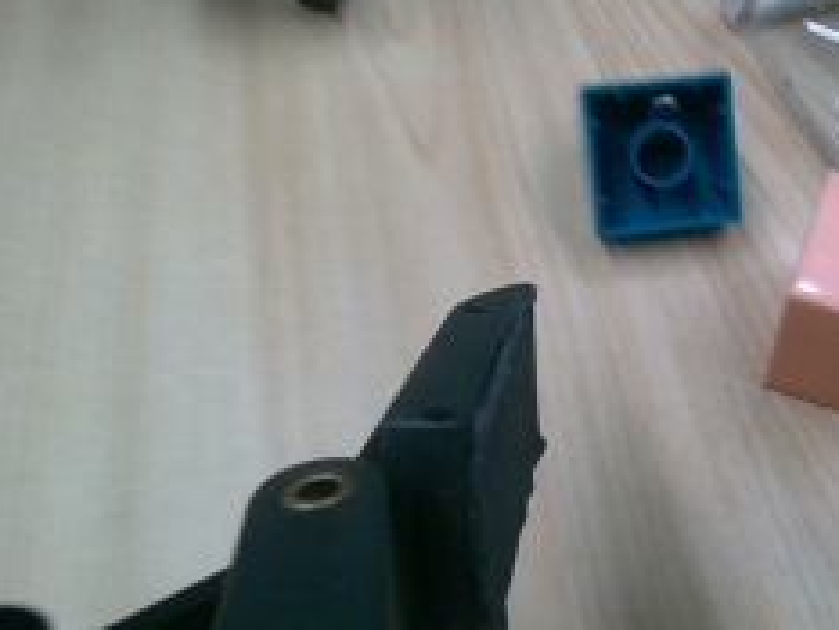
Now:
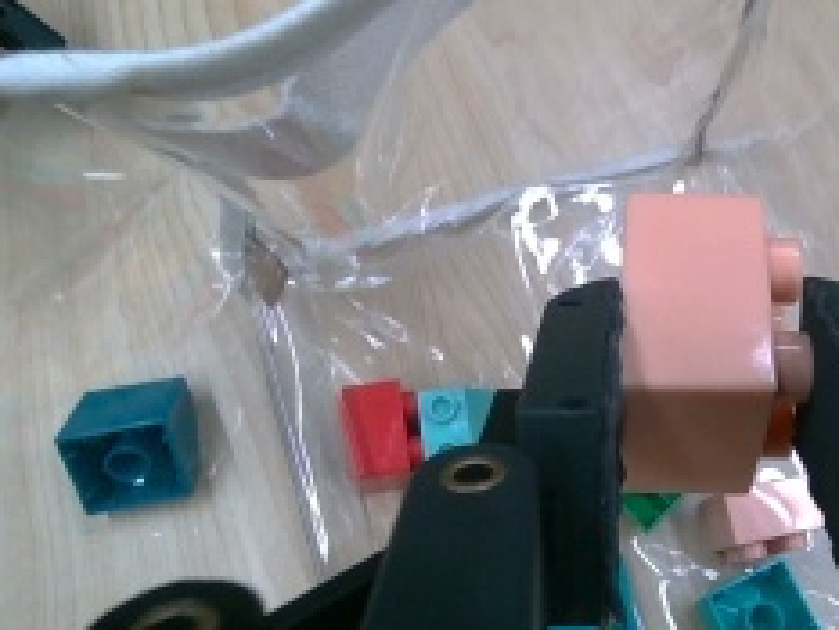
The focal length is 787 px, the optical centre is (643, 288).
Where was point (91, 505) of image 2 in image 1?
[603, 227]
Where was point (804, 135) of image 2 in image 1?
out of view
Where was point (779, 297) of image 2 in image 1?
moved
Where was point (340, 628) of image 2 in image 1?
on the gripper
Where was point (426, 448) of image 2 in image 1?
out of view
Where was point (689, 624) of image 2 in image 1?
out of view
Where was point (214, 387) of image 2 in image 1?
hidden
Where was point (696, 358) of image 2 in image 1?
moved
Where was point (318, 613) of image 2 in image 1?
on the gripper
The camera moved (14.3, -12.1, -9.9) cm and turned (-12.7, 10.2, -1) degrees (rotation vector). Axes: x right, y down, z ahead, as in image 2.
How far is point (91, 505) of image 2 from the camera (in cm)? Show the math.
In image 1: (603, 227)
Lens distortion: small
With the camera's turn undone = (603, 227) rotated by (12.7, -10.2, 1) degrees = (457, 39)
Shift in y = 39 - 505 = -466 px
Pixels from centre = 39 - 288 = -249 px
Depth = (focal length * move down - pixels from centre * move ahead) / shift = (787 * (-12.1) - (-249) * (-9.9)) / (-466) = (-9522.7 - 2465.1) / (-466) = -11987.8 / (-466) = 25.7 cm
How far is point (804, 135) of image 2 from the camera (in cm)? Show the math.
In image 1: out of view, so can't triangulate
Depth ≈ 37.5 cm
